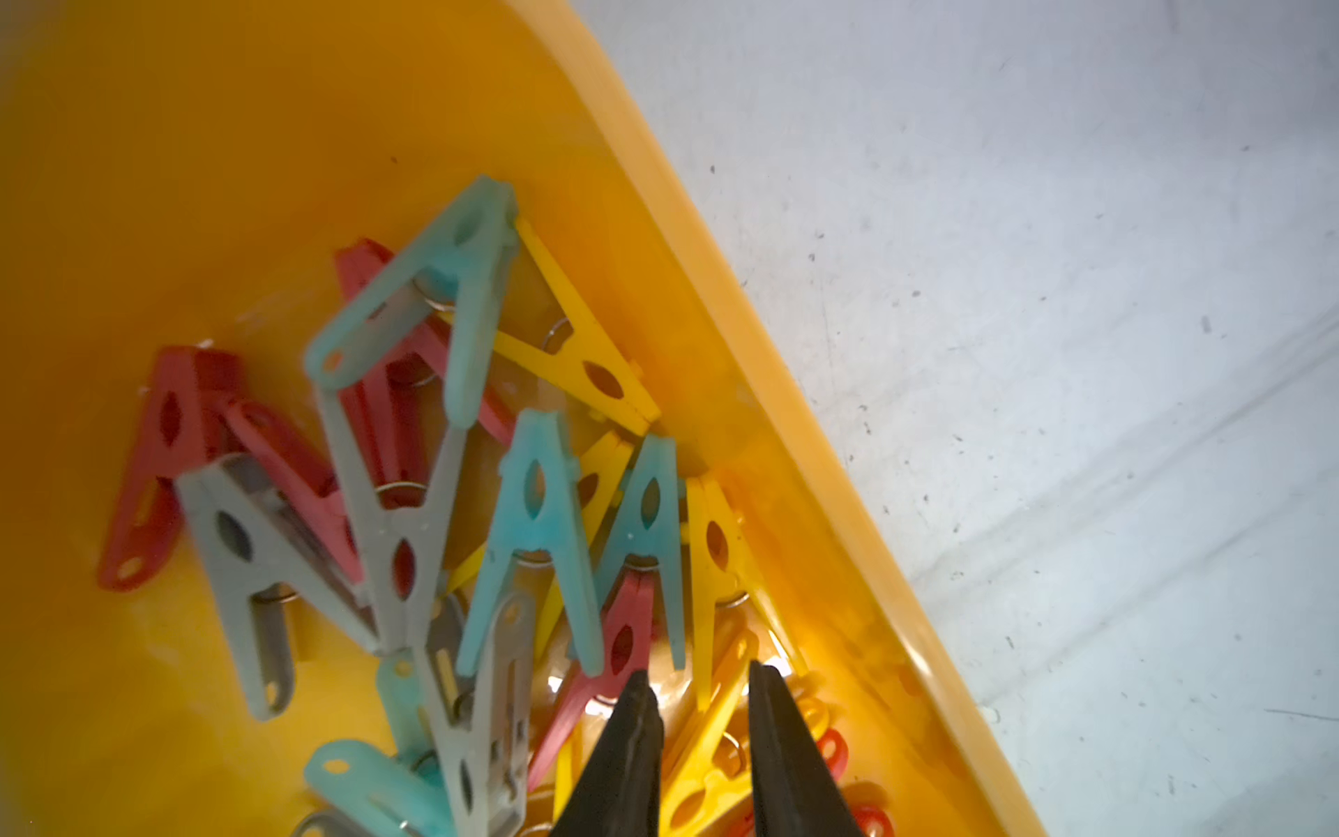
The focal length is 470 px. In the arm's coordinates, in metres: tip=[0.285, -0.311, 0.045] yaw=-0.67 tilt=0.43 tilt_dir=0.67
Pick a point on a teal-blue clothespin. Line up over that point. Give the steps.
Teal-blue clothespin: pixel (644, 533)
Going straight down, the gripper lands at: (678, 626)
Error right in the picture ~ -0.009 m
Error up in the picture ~ 0.022 m
Picture right, in the arm's axes = (cos(yaw), sin(yaw)) = (cos(-0.67), sin(-0.67)) = (0.784, -0.621)
Picture up, in the arm's axes = (-sin(yaw), cos(yaw)) = (0.621, 0.784)
Move = error right * picture right + error up * picture up = -0.009 * (0.784, -0.621) + 0.022 * (0.621, 0.784) = (0.007, 0.023) m
Target = tip + move = (0.285, -0.311) + (0.007, 0.023) = (0.292, -0.288) m
Length of the move = sqrt(0.007**2 + 0.023**2) = 0.024 m
Lined up before moving (within 0.02 m)? 0.024 >= 0.02, so no
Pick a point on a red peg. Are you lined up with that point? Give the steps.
Red peg: pixel (183, 437)
Going straight down, the gripper lands at: (678, 626)
Error right in the picture ~ -0.112 m
Error up in the picture ~ 0.046 m
Picture right, in the arm's axes = (cos(yaw), sin(yaw)) = (cos(-0.67), sin(-0.67)) = (0.784, -0.621)
Picture up, in the arm's axes = (-sin(yaw), cos(yaw)) = (0.621, 0.784)
Move = error right * picture right + error up * picture up = -0.112 * (0.784, -0.621) + 0.046 * (0.621, 0.784) = (-0.059, 0.106) m
Target = tip + move = (0.285, -0.311) + (-0.059, 0.106) = (0.226, -0.205) m
Length of the move = sqrt((-0.059)**2 + 0.106**2) = 0.121 m
Lined up (within 0.02 m)? 0.121 >= 0.02, so no
